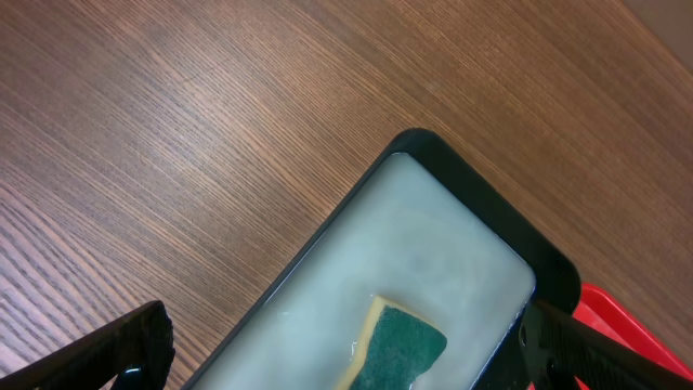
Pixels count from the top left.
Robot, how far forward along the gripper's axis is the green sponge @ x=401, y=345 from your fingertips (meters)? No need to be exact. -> 0.10 m.
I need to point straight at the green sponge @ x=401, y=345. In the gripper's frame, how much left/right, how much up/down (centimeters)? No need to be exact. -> 4 cm to the right, 13 cm down.
